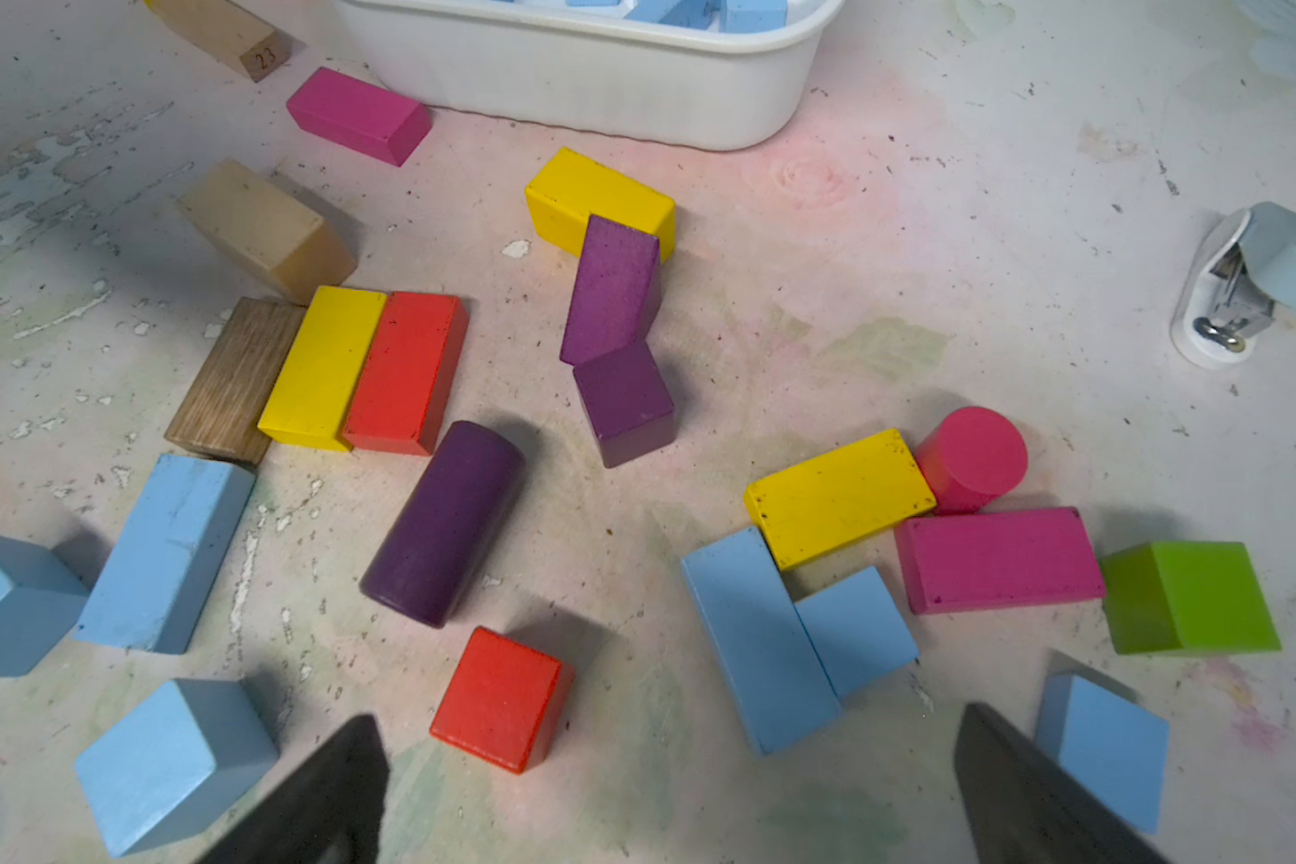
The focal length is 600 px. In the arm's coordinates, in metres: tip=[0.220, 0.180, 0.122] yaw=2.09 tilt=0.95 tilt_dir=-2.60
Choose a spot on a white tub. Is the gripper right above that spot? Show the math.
White tub: pixel (537, 61)
Where the gripper would land: (668, 733)
Gap right in the image ≈ -0.057 m
Gap up in the image ≈ 0.241 m
Image right, in the arm's axes = (cos(yaw), sin(yaw)) = (cos(2.09), sin(2.09)) = (-0.496, 0.868)
Image up, in the arm's axes = (-sin(yaw), cos(yaw)) = (-0.868, -0.496)
Move = gap right · image right + gap up · image up = -0.057 · (-0.496, 0.868) + 0.241 · (-0.868, -0.496) = (-0.181, -0.169) m
Target = tip + move = (0.220, 0.180) + (-0.181, -0.169) = (0.039, 0.011) m
Length of the move = √((-0.181)² + (-0.169)²) = 0.248 m
Lined up (within 0.02 m)? 0.248 ≥ 0.02, so no
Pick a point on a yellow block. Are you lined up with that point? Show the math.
Yellow block: pixel (846, 495)
Where the gripper would land: (668, 733)
Gap right in the image ≈ 0.063 m
Gap up in the image ≈ 0.069 m
Image right, in the arm's axes = (cos(yaw), sin(yaw)) = (cos(2.09), sin(2.09)) = (-0.496, 0.868)
Image up, in the arm's axes = (-sin(yaw), cos(yaw)) = (-0.868, -0.496)
Move = gap right · image right + gap up · image up = 0.063 · (-0.496, 0.868) + 0.069 · (-0.868, -0.496) = (-0.091, 0.020) m
Target = tip + move = (0.220, 0.180) + (-0.091, 0.020) = (0.129, 0.200) m
Length of the move = √((-0.091)² + 0.020²) = 0.093 m
Lined up (within 0.02 m)? 0.093 ≥ 0.02, so no
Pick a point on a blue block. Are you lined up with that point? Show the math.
Blue block: pixel (170, 551)
Where the gripper would land: (668, 733)
Gap right in the image ≈ -0.168 m
Gap up in the image ≈ 0.048 m
Image right, in the arm's axes = (cos(yaw), sin(yaw)) = (cos(2.09), sin(2.09)) = (-0.496, 0.868)
Image up, in the arm's axes = (-sin(yaw), cos(yaw)) = (-0.868, -0.496)
Move = gap right · image right + gap up · image up = -0.168 · (-0.496, 0.868) + 0.048 · (-0.868, -0.496) = (0.042, -0.170) m
Target = tip + move = (0.220, 0.180) + (0.042, -0.170) = (0.262, 0.010) m
Length of the move = √(0.042² + (-0.170)²) = 0.175 m
Lined up (within 0.02 m)? 0.175 ≥ 0.02, so no
